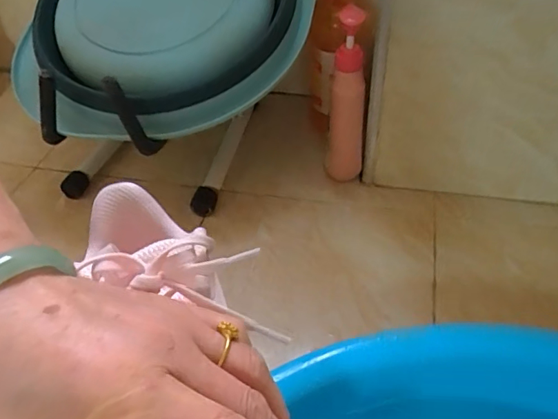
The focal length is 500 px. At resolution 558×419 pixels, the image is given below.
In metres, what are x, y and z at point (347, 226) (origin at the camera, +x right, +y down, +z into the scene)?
(0.089, 0.023, 0.654)

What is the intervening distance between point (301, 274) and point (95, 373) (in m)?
0.439

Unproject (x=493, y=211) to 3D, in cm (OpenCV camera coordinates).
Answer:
(27.8, 0.3, 65.1)

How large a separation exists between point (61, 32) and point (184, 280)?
493mm

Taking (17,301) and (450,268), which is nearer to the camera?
(17,301)

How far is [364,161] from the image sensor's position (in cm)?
68.9

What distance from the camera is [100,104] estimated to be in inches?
21.91

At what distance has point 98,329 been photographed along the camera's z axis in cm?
18.4

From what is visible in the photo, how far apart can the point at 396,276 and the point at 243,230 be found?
20.2 centimetres

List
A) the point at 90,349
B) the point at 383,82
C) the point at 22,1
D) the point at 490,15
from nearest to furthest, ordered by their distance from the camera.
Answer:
the point at 90,349
the point at 490,15
the point at 383,82
the point at 22,1

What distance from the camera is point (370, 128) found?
2.137 feet

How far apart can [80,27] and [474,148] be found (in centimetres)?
50.4

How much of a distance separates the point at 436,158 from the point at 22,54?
548 millimetres

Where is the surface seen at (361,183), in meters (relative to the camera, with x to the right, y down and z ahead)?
(0.118, -0.037, 0.711)

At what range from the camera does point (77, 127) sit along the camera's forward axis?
586mm

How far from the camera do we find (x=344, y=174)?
70.9 cm

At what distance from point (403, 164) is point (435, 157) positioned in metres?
0.041

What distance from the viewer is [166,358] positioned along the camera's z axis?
0.184 m

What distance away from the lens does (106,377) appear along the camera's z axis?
0.559 feet

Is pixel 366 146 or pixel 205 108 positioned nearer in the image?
pixel 205 108

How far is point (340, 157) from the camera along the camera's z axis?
0.691 metres

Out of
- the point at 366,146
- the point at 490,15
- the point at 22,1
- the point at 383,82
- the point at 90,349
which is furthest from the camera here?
the point at 22,1
